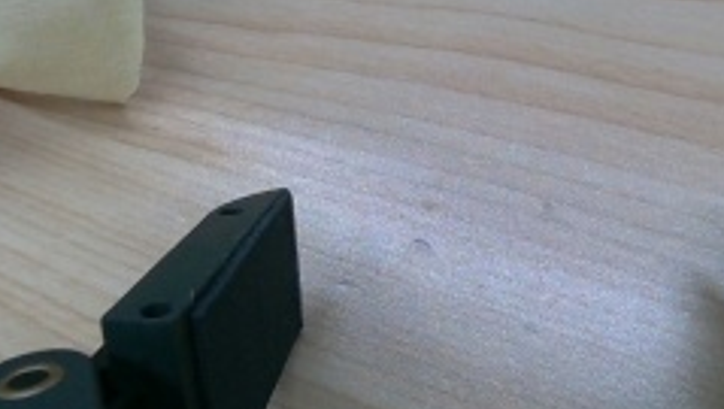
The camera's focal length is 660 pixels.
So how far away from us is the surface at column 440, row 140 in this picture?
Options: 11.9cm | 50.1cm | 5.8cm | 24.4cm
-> 11.9cm
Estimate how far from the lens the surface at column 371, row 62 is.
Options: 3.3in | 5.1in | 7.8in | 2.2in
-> 5.1in
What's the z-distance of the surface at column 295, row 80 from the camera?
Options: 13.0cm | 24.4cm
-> 13.0cm
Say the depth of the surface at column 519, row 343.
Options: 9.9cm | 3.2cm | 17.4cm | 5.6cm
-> 9.9cm
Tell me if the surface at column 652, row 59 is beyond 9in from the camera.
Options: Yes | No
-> No
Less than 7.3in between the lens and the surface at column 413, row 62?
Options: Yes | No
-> Yes
